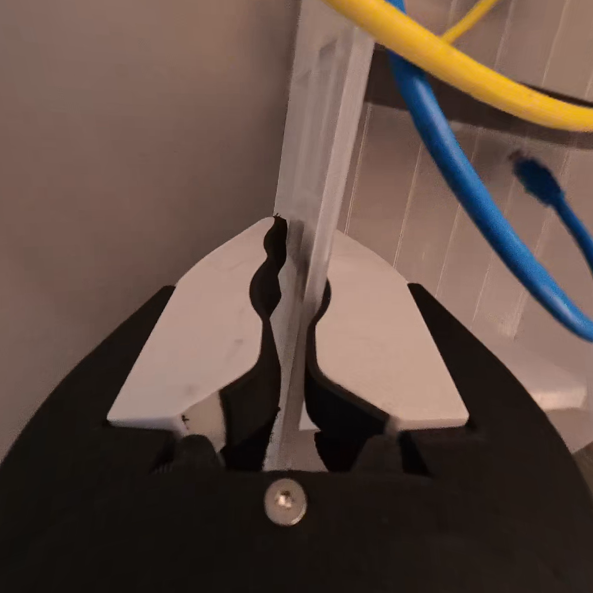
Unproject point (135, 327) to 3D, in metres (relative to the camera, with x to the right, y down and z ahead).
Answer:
(-0.037, 0.006, 0.084)

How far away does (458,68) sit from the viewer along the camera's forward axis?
7.1 centimetres

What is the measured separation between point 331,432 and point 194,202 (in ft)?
0.443

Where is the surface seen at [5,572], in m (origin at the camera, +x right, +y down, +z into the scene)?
(-0.035, 0.032, 0.049)

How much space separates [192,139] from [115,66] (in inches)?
1.65

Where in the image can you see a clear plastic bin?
(337, 115)

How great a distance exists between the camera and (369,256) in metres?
0.105

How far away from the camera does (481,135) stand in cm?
17.7

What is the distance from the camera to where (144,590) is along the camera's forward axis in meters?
0.048

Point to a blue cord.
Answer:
(454, 171)

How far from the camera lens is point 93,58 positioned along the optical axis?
0.139 m

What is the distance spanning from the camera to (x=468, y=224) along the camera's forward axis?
0.202 metres

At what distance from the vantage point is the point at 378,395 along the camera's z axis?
71mm

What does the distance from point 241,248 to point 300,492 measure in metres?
0.069

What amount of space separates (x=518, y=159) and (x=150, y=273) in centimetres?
20.2

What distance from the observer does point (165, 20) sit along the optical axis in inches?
5.48
